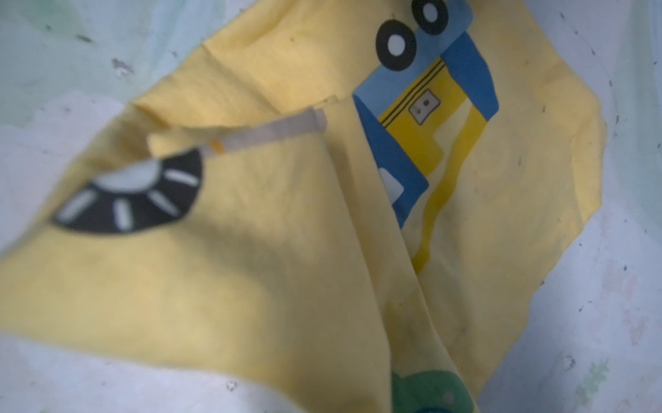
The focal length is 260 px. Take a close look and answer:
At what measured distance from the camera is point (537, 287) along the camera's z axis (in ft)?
0.480

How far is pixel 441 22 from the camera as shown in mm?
123

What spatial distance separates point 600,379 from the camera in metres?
0.165

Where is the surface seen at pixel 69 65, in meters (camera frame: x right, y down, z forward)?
(-0.084, -0.042, 0.091)

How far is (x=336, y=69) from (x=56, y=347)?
0.136 metres

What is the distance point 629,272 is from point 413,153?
0.190 metres

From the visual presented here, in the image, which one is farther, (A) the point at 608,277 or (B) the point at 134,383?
(A) the point at 608,277

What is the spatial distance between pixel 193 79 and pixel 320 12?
55 millimetres

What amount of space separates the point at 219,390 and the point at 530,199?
0.180 metres

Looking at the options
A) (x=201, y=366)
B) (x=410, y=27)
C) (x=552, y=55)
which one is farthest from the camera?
(x=552, y=55)

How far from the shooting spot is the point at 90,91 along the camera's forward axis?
0.303 feet

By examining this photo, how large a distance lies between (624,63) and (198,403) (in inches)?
11.67

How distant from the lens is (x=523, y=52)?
5.47 inches

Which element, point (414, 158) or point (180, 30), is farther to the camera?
point (414, 158)

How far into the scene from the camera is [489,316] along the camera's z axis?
13.6 centimetres

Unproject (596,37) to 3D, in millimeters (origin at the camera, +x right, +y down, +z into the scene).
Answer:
(162, -96, 153)

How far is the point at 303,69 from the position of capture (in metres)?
0.107

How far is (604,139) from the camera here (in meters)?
0.156

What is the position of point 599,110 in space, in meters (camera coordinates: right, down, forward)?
(0.168, -0.056, 0.155)

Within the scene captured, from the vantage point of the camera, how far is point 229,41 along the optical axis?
10.1 cm

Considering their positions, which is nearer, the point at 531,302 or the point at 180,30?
the point at 180,30

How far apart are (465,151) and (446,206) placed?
0.028 meters

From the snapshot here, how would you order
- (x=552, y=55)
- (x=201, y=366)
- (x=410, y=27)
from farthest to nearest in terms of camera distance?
1. (x=552, y=55)
2. (x=410, y=27)
3. (x=201, y=366)
